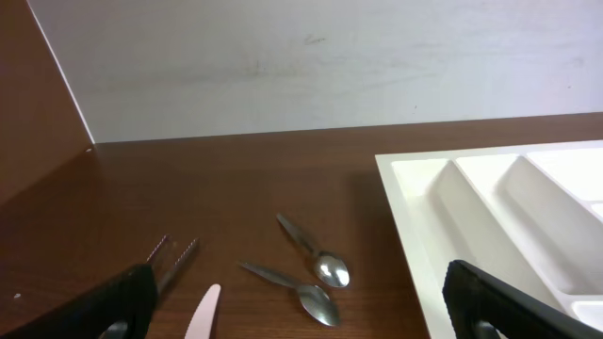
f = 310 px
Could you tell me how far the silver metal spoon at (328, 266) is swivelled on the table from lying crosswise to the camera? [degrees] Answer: approximately 58 deg
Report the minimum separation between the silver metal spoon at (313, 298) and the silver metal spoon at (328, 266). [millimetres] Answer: approximately 12 millimetres
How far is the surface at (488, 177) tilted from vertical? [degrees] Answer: approximately 6 deg
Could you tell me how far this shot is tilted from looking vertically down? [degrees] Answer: approximately 60 deg
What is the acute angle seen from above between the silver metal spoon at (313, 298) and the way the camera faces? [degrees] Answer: approximately 47 deg
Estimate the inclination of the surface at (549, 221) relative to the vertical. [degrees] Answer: approximately 13 deg
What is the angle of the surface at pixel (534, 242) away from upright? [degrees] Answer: approximately 88 deg
